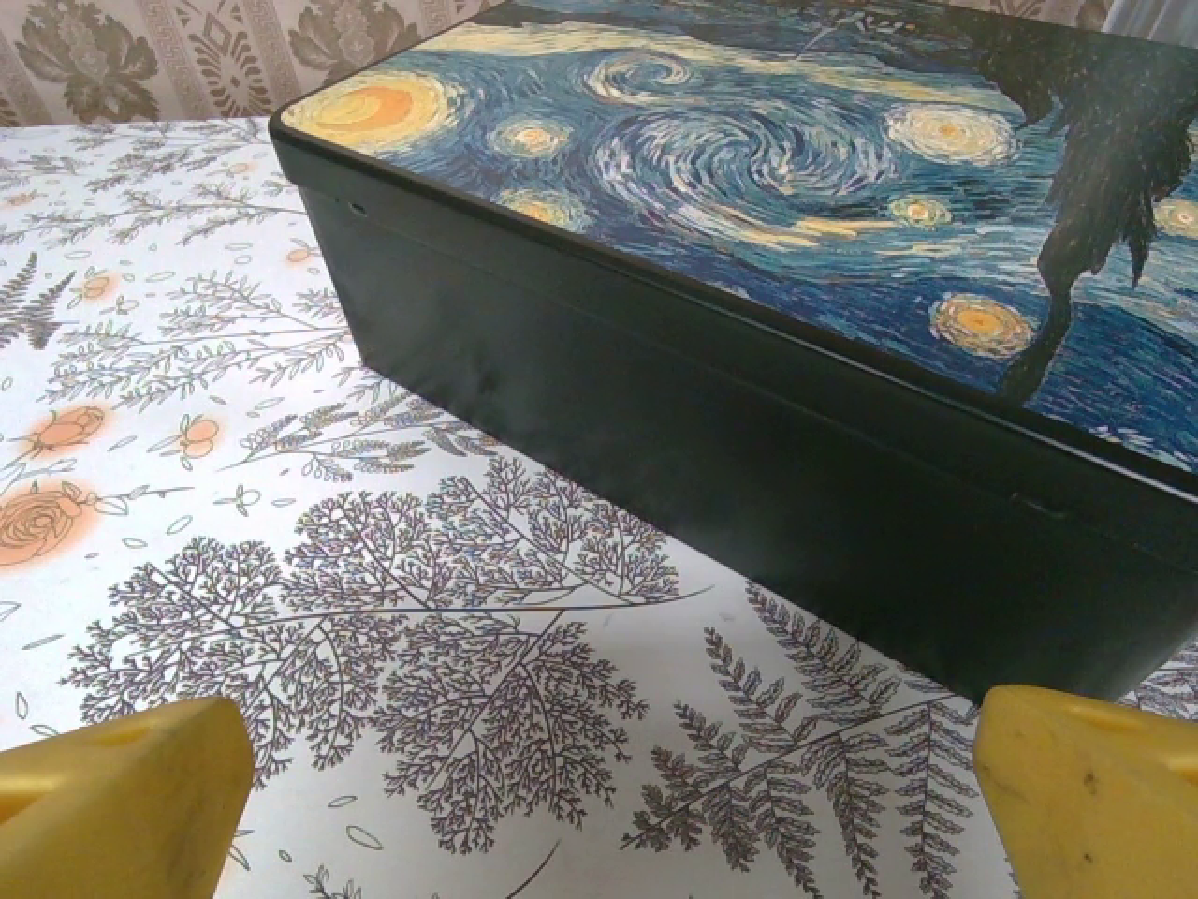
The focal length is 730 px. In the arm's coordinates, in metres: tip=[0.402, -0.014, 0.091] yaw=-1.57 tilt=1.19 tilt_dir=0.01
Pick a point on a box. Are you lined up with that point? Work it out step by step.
Box: pixel (820, 280)
Spot straight below the gripper: (622, 878)
Offset right in the image ≈ 0.042 m
Offset up in the image ≈ 0.081 m
Image right, in the arm's axes = (cos(yaw), sin(yaw)) = (cos(-1.57), sin(-1.57)) = (0.001, -1.000)
Image up, in the arm's axes = (-sin(yaw), cos(yaw)) = (1.000, 0.001)
Move = offset right × image right + offset up × image up = 0.042 × (0.001, -1.000) + 0.081 × (1.000, 0.001) = (0.081, -0.042) m
Target = tip + move = (0.402, -0.014) + (0.081, -0.042) = (0.483, -0.056) m
Distance to move = √(0.081² + (-0.042)²) = 0.091 m
Lined up (within 0.02 m)? 0.091 ≥ 0.02, so no
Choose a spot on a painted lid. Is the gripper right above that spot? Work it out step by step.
Painted lid: pixel (959, 188)
Spot straight below the gripper: (622, 878)
Offset right in the image ≈ 0.079 m
Offset up in the image ≈ 0.113 m
Image right, in the arm's axes = (cos(yaw), sin(yaw)) = (cos(-1.57), sin(-1.57)) = (0.001, -1.000)
Image up, in the arm's axes = (-sin(yaw), cos(yaw)) = (1.000, 0.001)
Move = offset right × image right + offset up × image up = 0.079 × (0.001, -1.000) + 0.113 × (1.000, 0.001) = (0.113, -0.079) m
Target = tip + move = (0.402, -0.014) + (0.113, -0.079) = (0.515, -0.093) m
Distance to move = √(0.113² + (-0.079)²) = 0.138 m
Lined up (within 0.02 m)? 0.138 ≥ 0.02, so no
